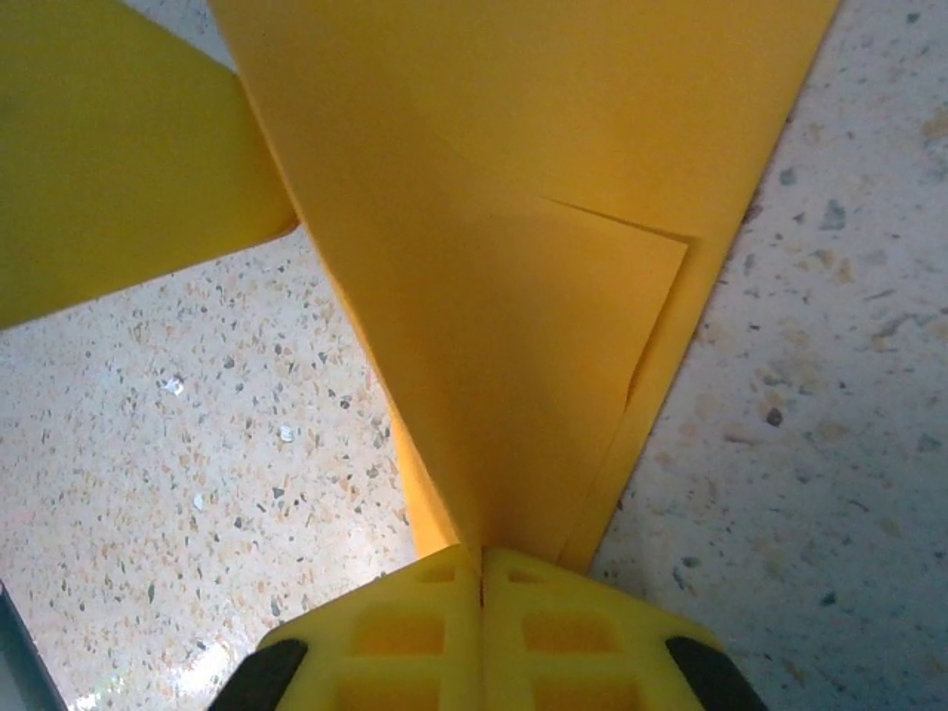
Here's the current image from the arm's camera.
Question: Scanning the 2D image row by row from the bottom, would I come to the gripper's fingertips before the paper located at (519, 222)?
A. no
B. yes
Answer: B. yes

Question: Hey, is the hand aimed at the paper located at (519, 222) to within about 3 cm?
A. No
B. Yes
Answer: A. No

